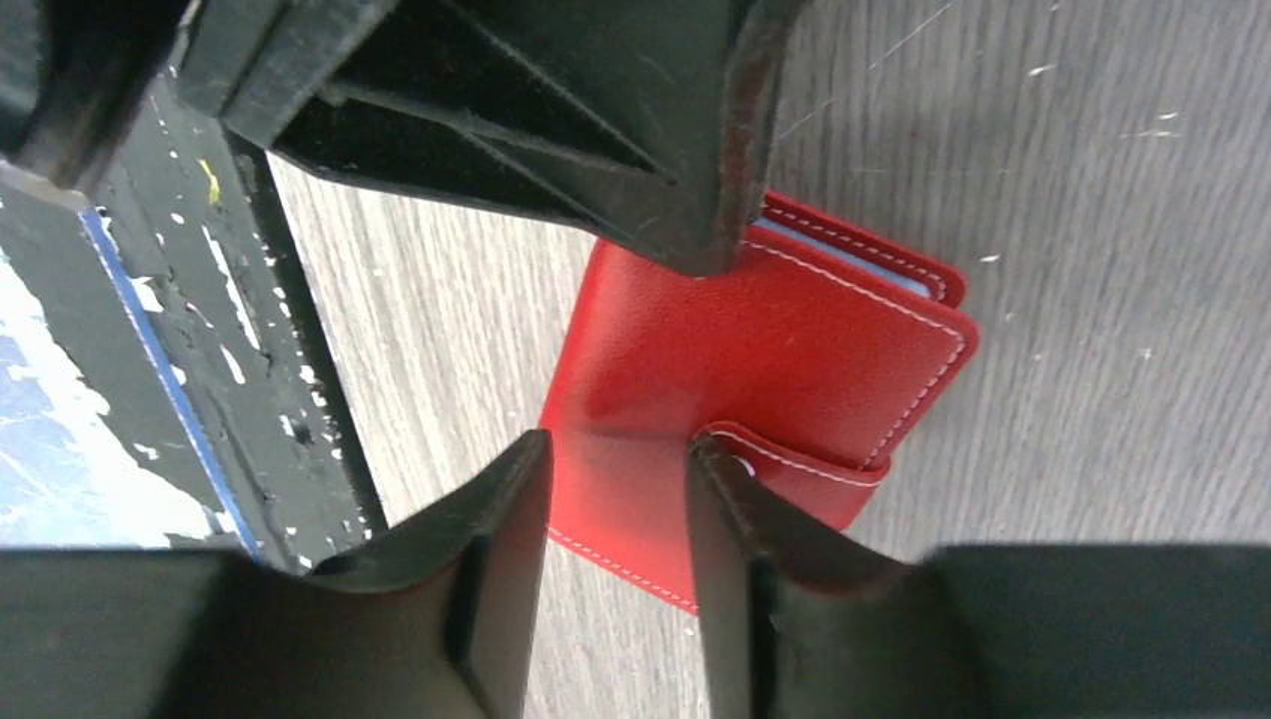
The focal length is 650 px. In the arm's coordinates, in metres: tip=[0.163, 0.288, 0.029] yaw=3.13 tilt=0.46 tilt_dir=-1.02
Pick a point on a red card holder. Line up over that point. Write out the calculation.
Red card holder: pixel (792, 355)
Spot straight below the gripper: (614, 446)
Gap right in the picture: about 0.037 m
Gap up in the picture: about 0.029 m
Picture right, in the arm's axes = (cos(yaw), sin(yaw)) = (cos(3.13), sin(3.13)) = (-1.000, 0.012)
Picture up, in the arm's axes = (-sin(yaw), cos(yaw)) = (-0.012, -1.000)
Move = gap right * picture right + gap up * picture up = 0.037 * (-1.000, 0.012) + 0.029 * (-0.012, -1.000) = (-0.037, -0.029) m
New position = tip + move = (0.163, 0.288) + (-0.037, -0.029) = (0.126, 0.259) m
Distance to move = sqrt((-0.037)^2 + (-0.029)^2) = 0.047 m
Already lined up (within 0.02 m)? 0.047 >= 0.02, so no
